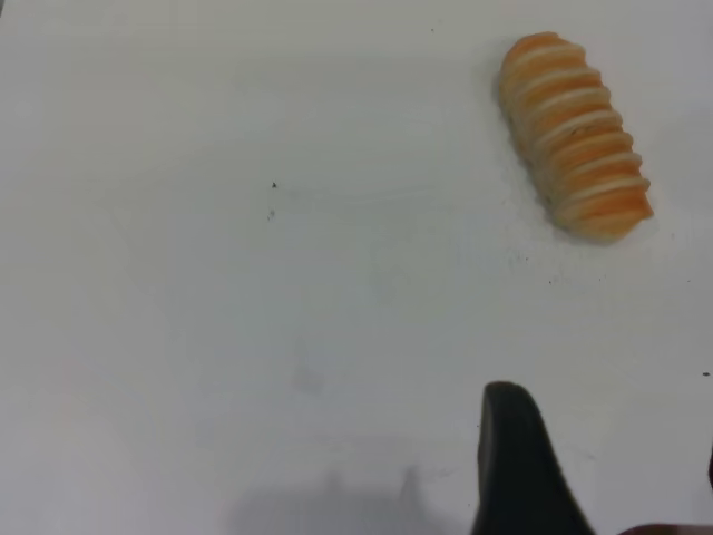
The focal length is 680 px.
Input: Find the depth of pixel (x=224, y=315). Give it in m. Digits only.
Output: 0.433
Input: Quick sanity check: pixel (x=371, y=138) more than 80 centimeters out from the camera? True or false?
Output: False.
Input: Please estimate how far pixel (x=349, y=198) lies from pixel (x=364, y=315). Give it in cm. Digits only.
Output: 8.2
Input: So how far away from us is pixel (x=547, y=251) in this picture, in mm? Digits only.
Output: 446
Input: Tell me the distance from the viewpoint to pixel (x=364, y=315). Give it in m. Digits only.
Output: 0.433
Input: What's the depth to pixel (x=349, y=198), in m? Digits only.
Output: 0.457
